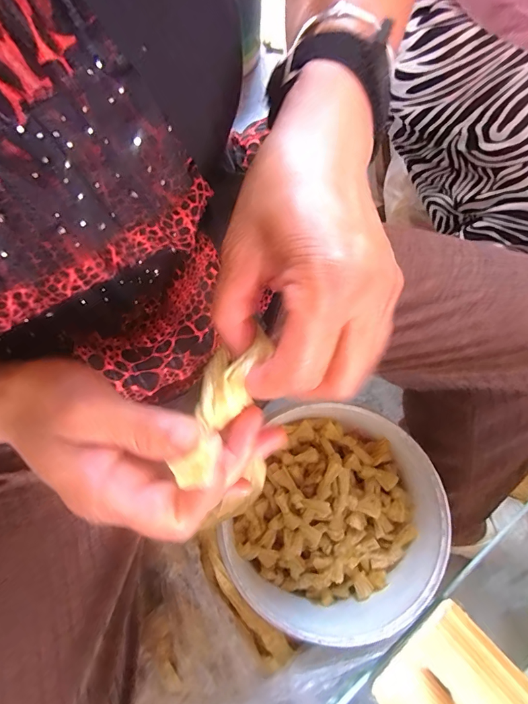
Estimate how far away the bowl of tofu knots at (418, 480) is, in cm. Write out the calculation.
Edge pixels: (333, 403), (333, 647)
Physical size ≈ 30.6 cm
Size in the image = 647 - 403 = 244 px
Focal length ≈ 410 px
Depth = focal length * physical size / size in the image = 410 * 30.6 / 244 = 51.4 cm
